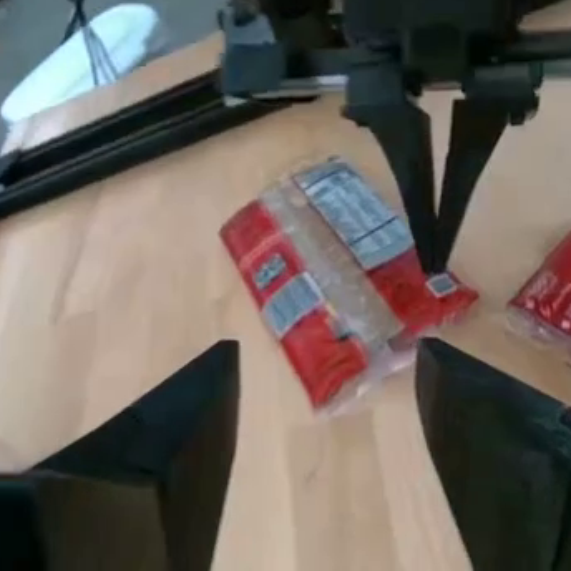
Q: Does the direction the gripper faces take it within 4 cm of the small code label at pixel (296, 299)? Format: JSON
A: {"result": false}
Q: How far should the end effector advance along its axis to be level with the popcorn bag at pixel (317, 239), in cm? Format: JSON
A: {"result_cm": 23.2}
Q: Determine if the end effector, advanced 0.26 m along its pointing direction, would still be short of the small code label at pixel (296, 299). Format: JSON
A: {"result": false}
